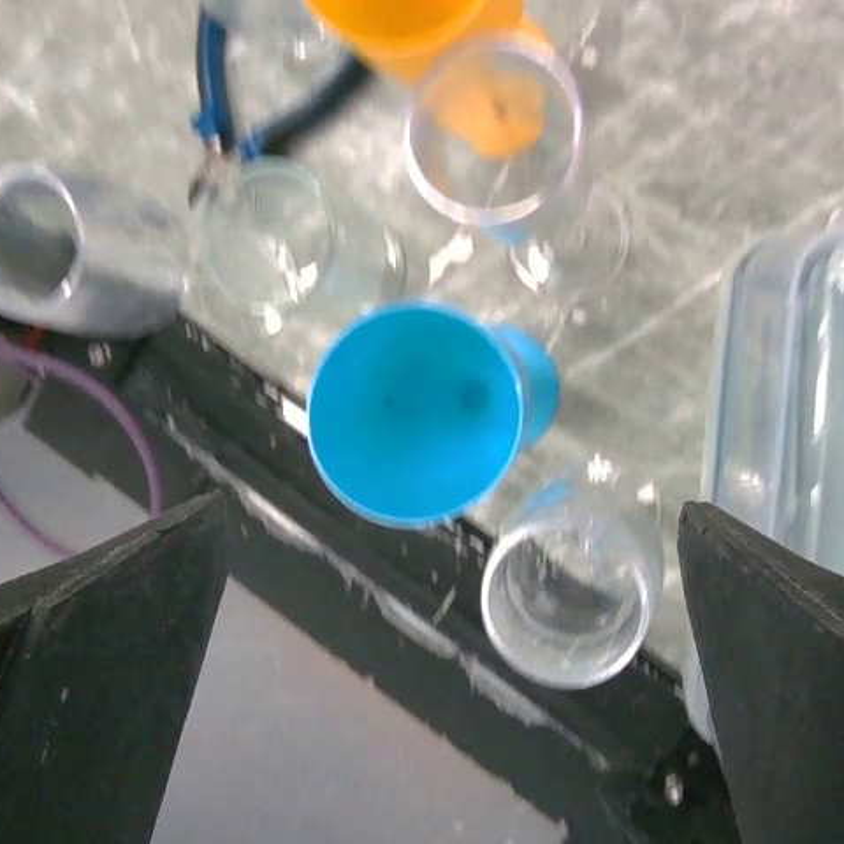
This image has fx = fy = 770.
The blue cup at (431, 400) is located 9 inches from the end effector's fingertips.
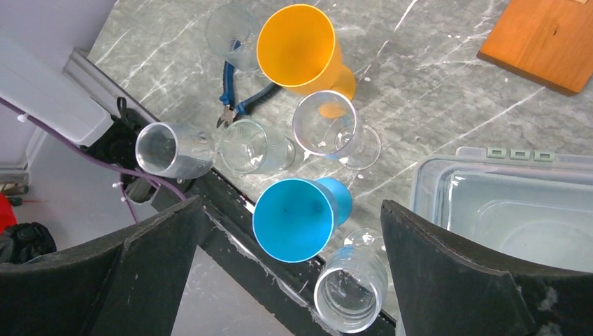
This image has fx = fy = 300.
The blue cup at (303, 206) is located 9 inches from the end effector's fingertips.
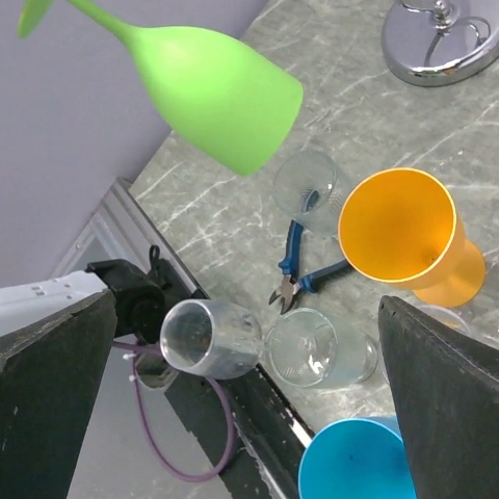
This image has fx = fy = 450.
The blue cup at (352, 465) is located 10 inches from the end effector's fingertips.
